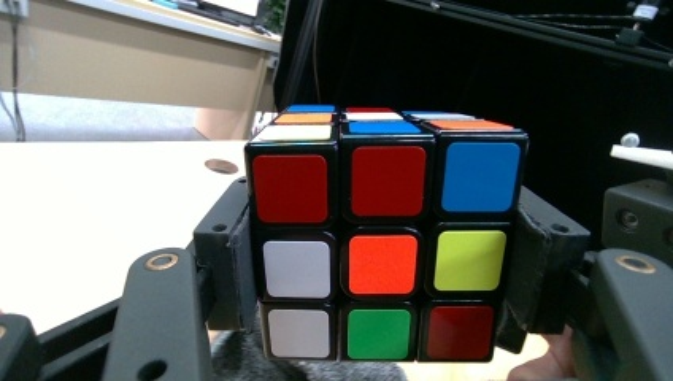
Is the separation between the point at (464, 323) and the camera under 0.04 meters? Write 1 for yes and 0 for no.
0
I'd like the distance from the camera to the point at (405, 310). Measure in m.
0.090
How far does the camera sit from the point at (40, 116)? Measure in m.
1.593
Next, the distance between the point at (389, 226) and the point at (419, 72). Measure in m.
1.334
